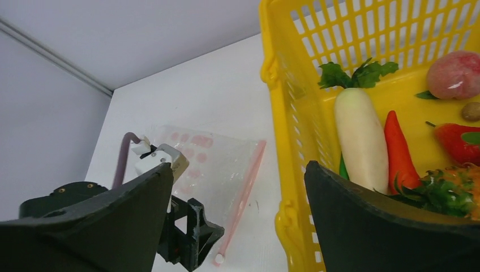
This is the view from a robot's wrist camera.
**Question:** If the photo is flipped horizontally, on which side of the white radish would the pink peach appear: right or left?
**Answer:** Left.

**Question:** Of the right or left border of the picture, which does the pink peach sit nearer to?
**Answer:** Right.

**Question:** To grab the white radish, should the operator jog the gripper to the left or right, as seen in the camera image?
**Answer:** Right.

